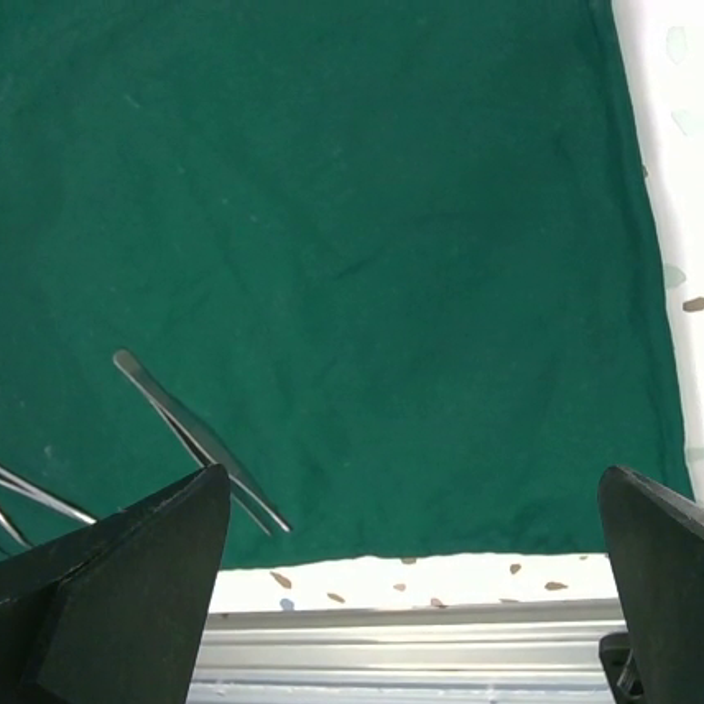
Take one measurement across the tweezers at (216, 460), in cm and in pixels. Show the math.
Actual size ≈ 14.2 cm
Endpoints: (115, 352), (284, 532)
Size in pixels = sqrt((284 - 115)^2 + (532 - 352)^2) = 247 px
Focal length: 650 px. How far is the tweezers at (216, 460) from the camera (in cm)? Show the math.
Depth = focal length * actual size / size in pixels = 650 * 14.2 / 247 = 37.4 cm
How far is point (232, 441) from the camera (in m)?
0.36
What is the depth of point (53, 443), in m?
0.41
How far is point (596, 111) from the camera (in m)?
0.22
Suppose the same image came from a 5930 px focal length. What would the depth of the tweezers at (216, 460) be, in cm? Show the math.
Depth = focal length * actual size / size in pixels = 5930 * 14.2 / 247 = 340.9 cm
